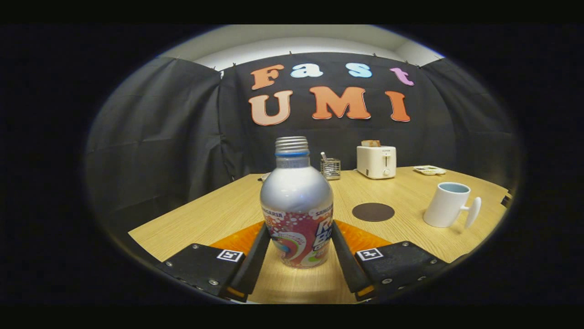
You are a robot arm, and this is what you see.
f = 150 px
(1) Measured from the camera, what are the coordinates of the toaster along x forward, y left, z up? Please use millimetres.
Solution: (501, -306, 39)
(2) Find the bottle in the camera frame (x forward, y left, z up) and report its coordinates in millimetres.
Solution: (105, -2, -29)
